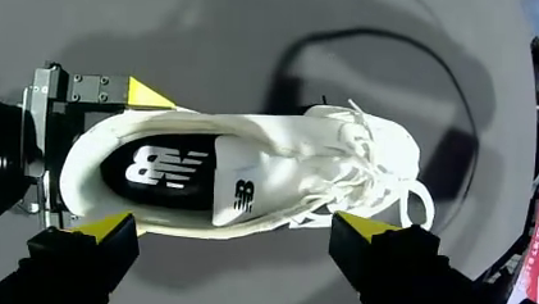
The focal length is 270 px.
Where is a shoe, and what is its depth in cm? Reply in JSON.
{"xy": [197, 176], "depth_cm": 19.7}
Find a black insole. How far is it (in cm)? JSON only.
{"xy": [164, 169], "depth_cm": 19.3}
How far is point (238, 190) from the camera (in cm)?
15.3
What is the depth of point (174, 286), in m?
0.231
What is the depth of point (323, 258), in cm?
25.5
